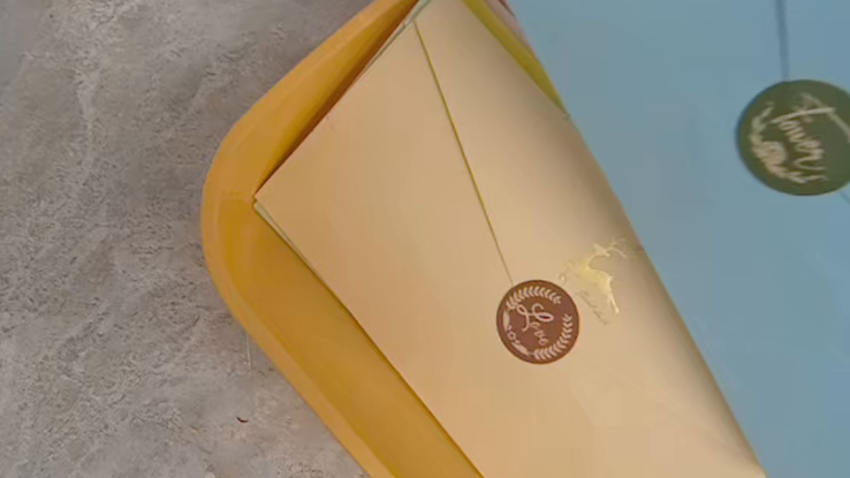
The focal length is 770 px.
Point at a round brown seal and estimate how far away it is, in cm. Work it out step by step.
Location: (537, 318)
Edge pixels: (507, 291), (568, 351)
Span in the image = √((568 - 507)² + (351 - 291)²) = 86 px
True span ≈ 3.0 cm
Distance = focal length × true span / span in the image = 770 × 3.0 / 86 = 26.9 cm
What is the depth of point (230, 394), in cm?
30.8
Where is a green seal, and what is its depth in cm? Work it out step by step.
Location: (805, 126)
Edge pixels: (805, 80), (805, 195)
Span in the image = 195 - 80 = 115 px
True span ≈ 2.9 cm
Distance = focal length × true span / span in the image = 770 × 2.9 / 115 = 19.4 cm
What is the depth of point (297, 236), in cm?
31.5
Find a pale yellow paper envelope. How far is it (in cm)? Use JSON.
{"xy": [437, 198], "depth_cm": 29.3}
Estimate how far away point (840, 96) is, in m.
0.189
